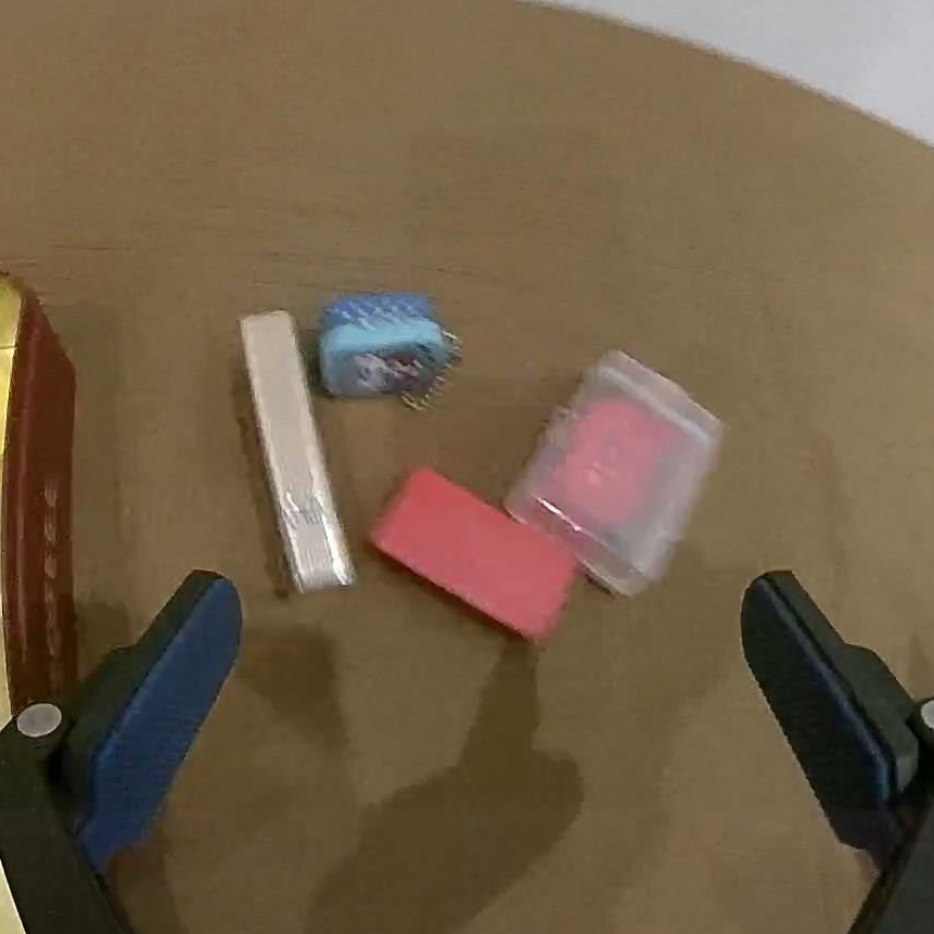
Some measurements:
I'm curious how wide the flat red rectangular block is. A rough figure will do.
Maybe 3 centimetres.
the brown wood-grain bench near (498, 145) or the long silver-white bar nearer to camera
Should be the long silver-white bar.
How far away does the small blue patterned tin sit from the point where this was shot? A rough figure will do.
Its depth is about 19 centimetres.
